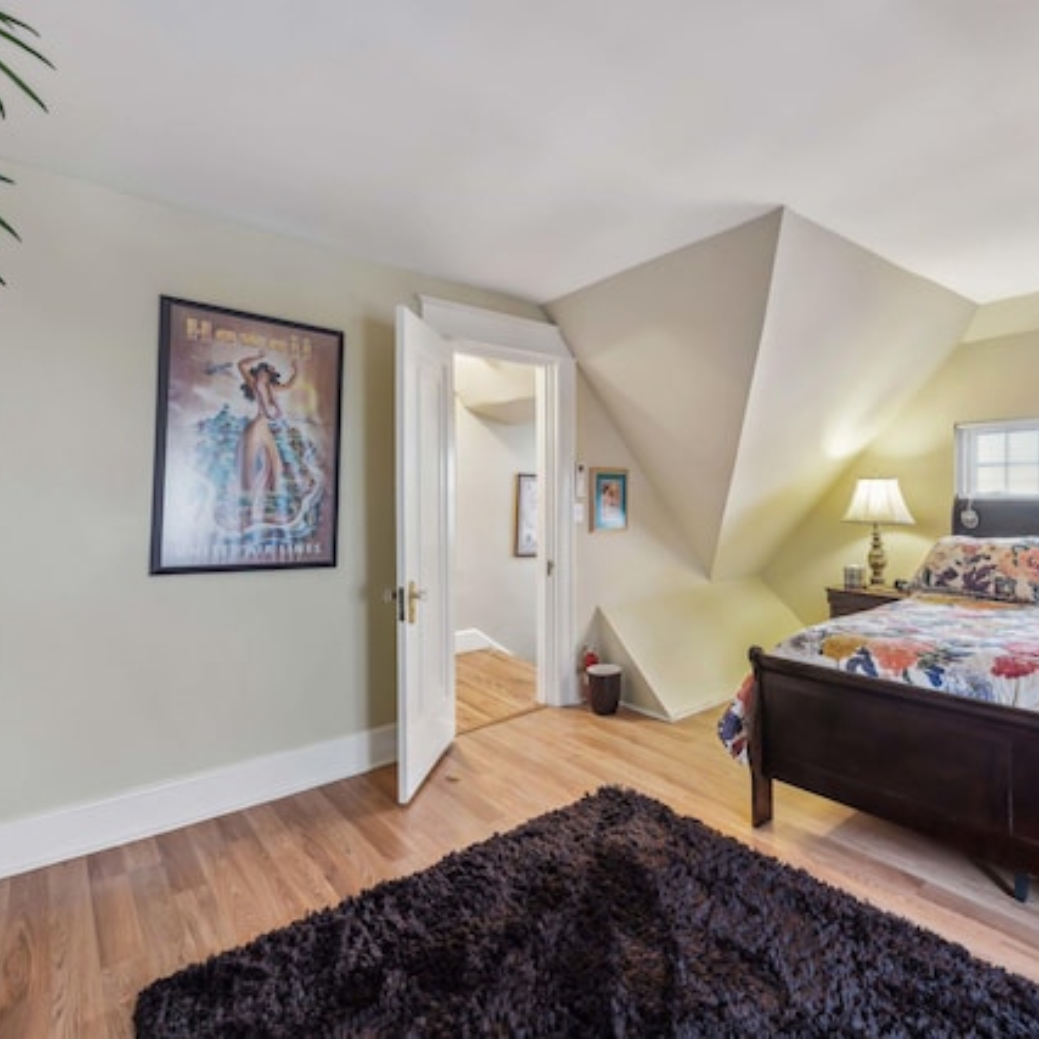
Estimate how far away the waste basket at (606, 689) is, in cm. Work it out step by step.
Edges: (604, 663), (604, 716)
Actual size ≈ 31.2 cm
Size in pixels = 716 - 663 = 53 px
Focal length ≈ 660 px
Distance from the camera = focal length * actual size / size in pixels = 660 * 31.2 / 53 = 388.5 cm
